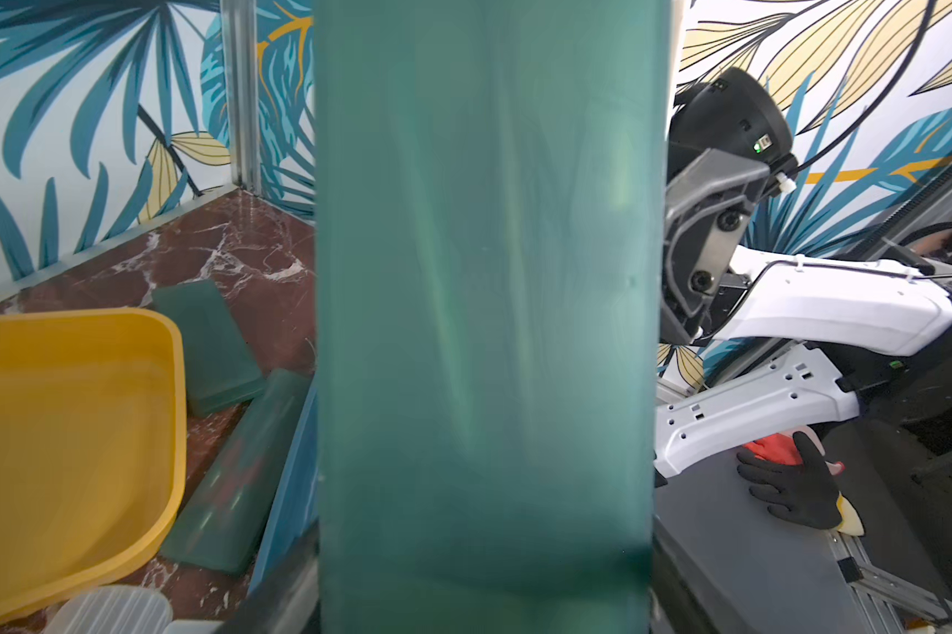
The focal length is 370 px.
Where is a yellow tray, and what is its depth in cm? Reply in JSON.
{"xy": [69, 382], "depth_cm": 38.9}
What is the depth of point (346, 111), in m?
0.061
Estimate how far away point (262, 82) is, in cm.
65.0
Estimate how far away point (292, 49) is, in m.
0.607
